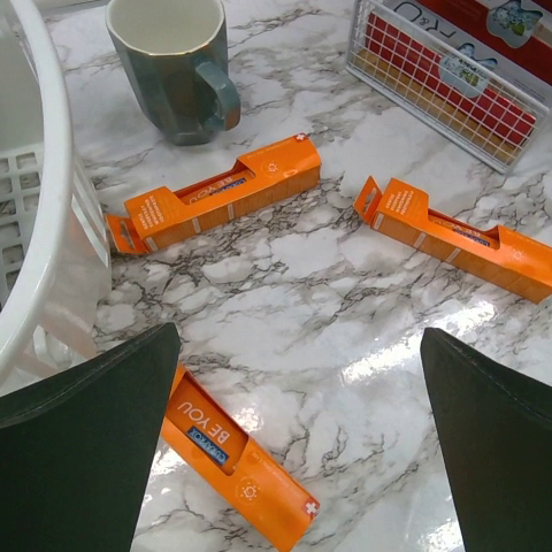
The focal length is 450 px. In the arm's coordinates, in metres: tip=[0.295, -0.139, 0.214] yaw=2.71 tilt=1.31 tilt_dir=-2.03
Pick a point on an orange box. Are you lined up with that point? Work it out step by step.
Orange box: pixel (500, 255)
Spot straight below the gripper: (284, 420)
Gap right in the picture ~ 0.168 m
Gap up in the picture ~ 0.121 m
Picture right, in the arm's axes = (cos(yaw), sin(yaw)) = (cos(2.71), sin(2.71)) = (-0.908, 0.418)
Picture up, in the arm's axes = (-sin(yaw), cos(yaw)) = (-0.418, -0.908)
Move = gap right * picture right + gap up * picture up = 0.168 * (-0.908, 0.418) + 0.121 * (-0.418, -0.908) = (-0.203, -0.040) m
Goal = tip + move = (0.295, -0.139) + (-0.203, -0.040) = (0.092, -0.179) m
Distance to move = sqrt((-0.203)**2 + (-0.040)**2) = 0.207 m
Lined up (within 0.02 m)? 0.207 >= 0.02, so no
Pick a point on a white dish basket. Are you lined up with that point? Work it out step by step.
White dish basket: pixel (40, 288)
Spot straight below the gripper: (284, 420)
Gap right in the picture ~ -0.106 m
Gap up in the picture ~ 0.031 m
Picture right, in the arm's axes = (cos(yaw), sin(yaw)) = (cos(2.71), sin(2.71)) = (-0.908, 0.418)
Picture up, in the arm's axes = (-sin(yaw), cos(yaw)) = (-0.418, -0.908)
Move = gap right * picture right + gap up * picture up = -0.106 * (-0.908, 0.418) + 0.031 * (-0.418, -0.908) = (0.083, -0.072) m
Goal = tip + move = (0.295, -0.139) + (0.083, -0.072) = (0.378, -0.211) m
Distance to move = sqrt(0.083**2 + (-0.072)**2) = 0.110 m
Lined up (within 0.02 m)? 0.110 >= 0.02, so no
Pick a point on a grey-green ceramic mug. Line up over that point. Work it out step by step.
Grey-green ceramic mug: pixel (168, 40)
Spot straight below the gripper: (284, 420)
Gap right in the picture ~ -0.099 m
Gap up in the picture ~ 0.272 m
Picture right, in the arm's axes = (cos(yaw), sin(yaw)) = (cos(2.71), sin(2.71)) = (-0.908, 0.418)
Picture up, in the arm's axes = (-sin(yaw), cos(yaw)) = (-0.418, -0.908)
Move = gap right * picture right + gap up * picture up = -0.099 * (-0.908, 0.418) + 0.272 * (-0.418, -0.908) = (-0.024, -0.288) m
Goal = tip + move = (0.295, -0.139) + (-0.024, -0.288) = (0.271, -0.427) m
Distance to move = sqrt((-0.024)**2 + (-0.288)**2) = 0.289 m
Already lined up (within 0.02 m)? 0.289 >= 0.02, so no
